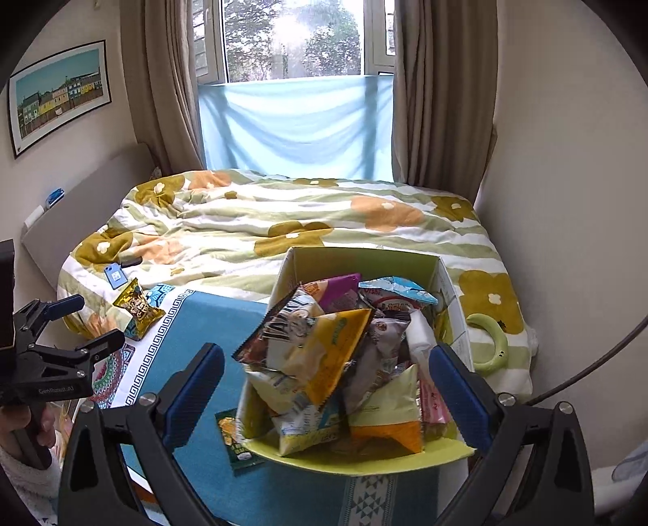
is there a blue phone here yes
I need to know which is nearer the camera, point (237, 105) or point (507, 350). Tell me briefly. Point (507, 350) is nearer.
Depth-wise, which is further back, point (500, 266) or the small dark green cracker packet? Tell me briefly. It's point (500, 266).
Point (305, 187) — depth, in metres? Tell me briefly. Approximately 1.175 metres.
Where in the image can you see a gold snack bag? (137, 310)
The green cardboard box located at (291, 267) is how far from the camera, in metres? Tell me briefly. Close to 0.382 metres.
